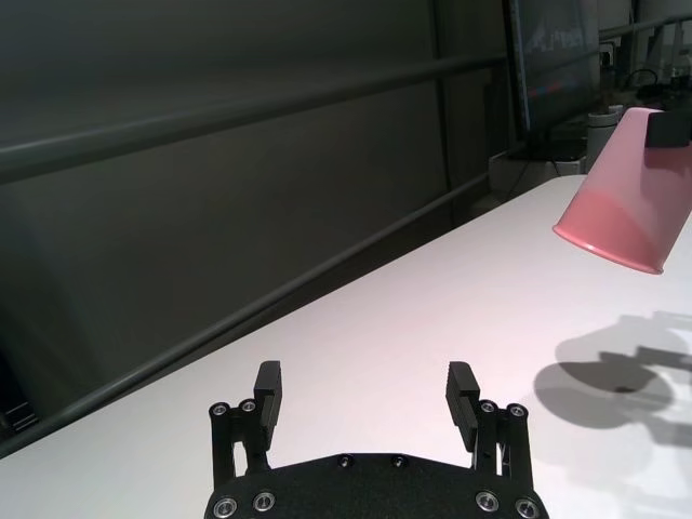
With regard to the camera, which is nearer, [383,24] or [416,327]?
[416,327]

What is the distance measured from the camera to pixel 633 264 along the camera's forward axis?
0.790 ft

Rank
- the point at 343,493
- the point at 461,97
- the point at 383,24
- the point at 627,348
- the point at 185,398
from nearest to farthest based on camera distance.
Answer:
the point at 343,493 → the point at 627,348 → the point at 185,398 → the point at 383,24 → the point at 461,97

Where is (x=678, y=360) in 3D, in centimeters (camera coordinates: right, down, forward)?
(26.3, 8.0, 32.9)

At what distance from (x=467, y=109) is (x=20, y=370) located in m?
1.508

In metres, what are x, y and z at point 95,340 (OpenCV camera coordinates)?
(-0.459, 0.151, 0.783)

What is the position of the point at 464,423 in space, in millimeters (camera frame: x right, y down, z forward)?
(42, 57, 145)

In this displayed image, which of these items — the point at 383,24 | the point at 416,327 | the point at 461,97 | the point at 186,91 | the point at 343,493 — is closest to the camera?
the point at 343,493

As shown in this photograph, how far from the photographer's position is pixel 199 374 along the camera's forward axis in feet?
1.383

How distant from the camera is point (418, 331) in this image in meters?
0.427

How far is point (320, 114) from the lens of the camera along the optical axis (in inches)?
42.44

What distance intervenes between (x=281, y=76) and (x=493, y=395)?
0.894 meters

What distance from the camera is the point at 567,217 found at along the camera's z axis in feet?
0.879

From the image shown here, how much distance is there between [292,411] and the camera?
35.1 cm

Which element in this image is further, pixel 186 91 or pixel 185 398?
pixel 186 91

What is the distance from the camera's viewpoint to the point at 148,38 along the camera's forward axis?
770 millimetres

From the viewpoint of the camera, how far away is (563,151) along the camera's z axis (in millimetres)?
1219

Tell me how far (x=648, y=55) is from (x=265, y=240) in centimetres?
361.0

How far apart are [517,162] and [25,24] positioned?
1172mm

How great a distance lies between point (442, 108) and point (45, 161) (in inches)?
48.92

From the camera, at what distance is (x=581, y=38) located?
4.089 feet

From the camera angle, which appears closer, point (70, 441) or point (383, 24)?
point (70, 441)

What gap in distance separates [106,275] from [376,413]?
64.7 centimetres
